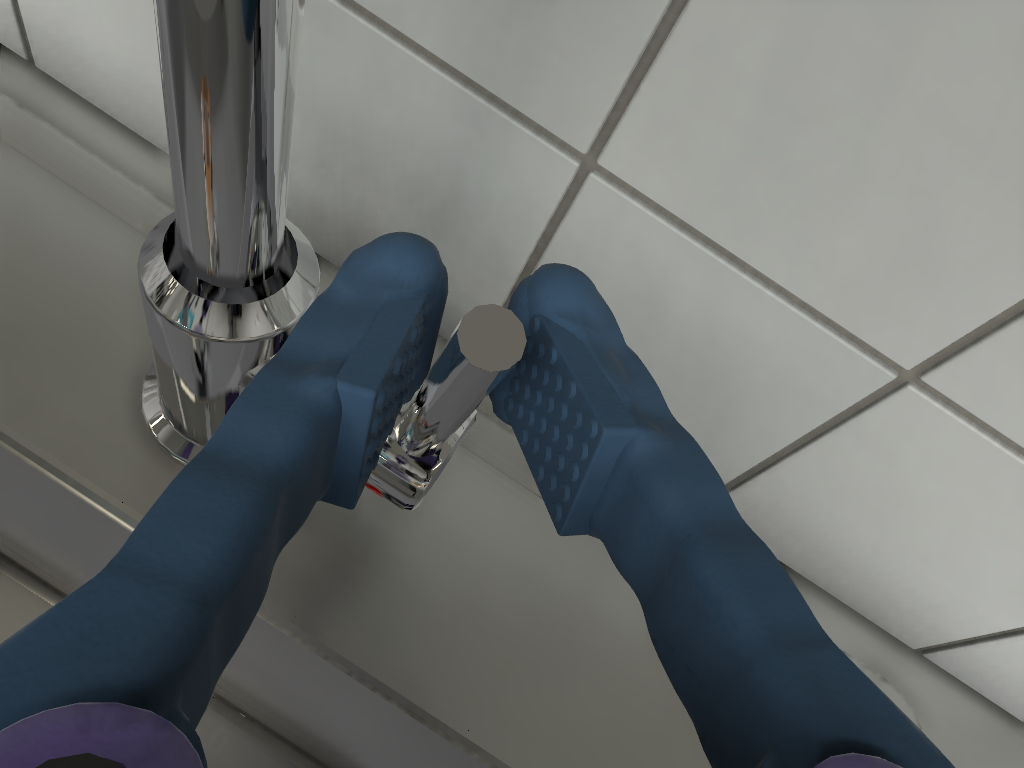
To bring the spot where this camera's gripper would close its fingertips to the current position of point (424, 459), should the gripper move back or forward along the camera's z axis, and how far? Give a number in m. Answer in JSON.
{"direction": "forward", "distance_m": 0.054}

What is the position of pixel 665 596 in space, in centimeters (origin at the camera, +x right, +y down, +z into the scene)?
(1.9, 2.7, 9.5)

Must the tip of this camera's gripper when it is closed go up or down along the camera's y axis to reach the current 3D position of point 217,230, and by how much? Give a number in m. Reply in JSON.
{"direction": "up", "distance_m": 0.020}

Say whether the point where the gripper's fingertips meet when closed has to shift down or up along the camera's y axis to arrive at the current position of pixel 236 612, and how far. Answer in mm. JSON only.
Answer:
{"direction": "down", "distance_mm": 34}

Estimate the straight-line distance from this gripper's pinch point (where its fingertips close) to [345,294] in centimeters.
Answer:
2.9

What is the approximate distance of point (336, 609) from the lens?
0.228m

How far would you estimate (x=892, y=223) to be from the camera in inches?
6.61

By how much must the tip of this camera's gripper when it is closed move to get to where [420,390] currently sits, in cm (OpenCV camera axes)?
(-0.9, 1.3, 0.8)

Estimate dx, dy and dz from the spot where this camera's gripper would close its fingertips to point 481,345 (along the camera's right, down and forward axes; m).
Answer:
(0.004, 0.006, -0.029)

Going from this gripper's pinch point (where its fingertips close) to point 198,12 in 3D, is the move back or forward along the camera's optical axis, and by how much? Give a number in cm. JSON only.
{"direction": "back", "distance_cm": 2.3}

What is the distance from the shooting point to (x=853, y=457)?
227 mm

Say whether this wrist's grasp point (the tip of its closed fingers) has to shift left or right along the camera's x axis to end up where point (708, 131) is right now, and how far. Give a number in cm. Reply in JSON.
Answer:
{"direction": "right", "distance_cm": 5.3}

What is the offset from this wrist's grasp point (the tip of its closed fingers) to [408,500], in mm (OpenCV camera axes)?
(-19, 41, 60)

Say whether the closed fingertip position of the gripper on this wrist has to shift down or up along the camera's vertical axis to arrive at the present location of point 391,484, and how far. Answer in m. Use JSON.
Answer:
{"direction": "down", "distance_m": 0.037}

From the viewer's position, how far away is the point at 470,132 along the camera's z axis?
0.206m

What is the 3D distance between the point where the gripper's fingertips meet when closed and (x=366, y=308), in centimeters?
2.9

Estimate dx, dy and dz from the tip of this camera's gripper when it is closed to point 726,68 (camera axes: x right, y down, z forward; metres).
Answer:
(0.053, -0.055, 0.025)

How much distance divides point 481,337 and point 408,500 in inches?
3.88
